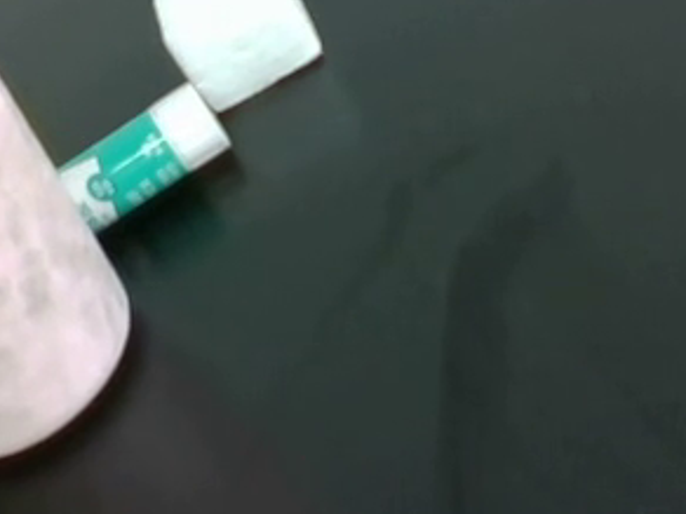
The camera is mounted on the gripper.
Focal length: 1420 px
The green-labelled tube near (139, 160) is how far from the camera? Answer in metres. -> That's 0.322m.
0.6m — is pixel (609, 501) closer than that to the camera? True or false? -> true
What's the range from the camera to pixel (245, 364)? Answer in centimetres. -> About 27.9cm.
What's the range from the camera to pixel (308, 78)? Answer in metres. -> 0.334m, roughly.
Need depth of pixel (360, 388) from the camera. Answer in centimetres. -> Approximately 26.1cm.
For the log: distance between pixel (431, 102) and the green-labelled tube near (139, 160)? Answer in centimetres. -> Best guess: 6.8cm.
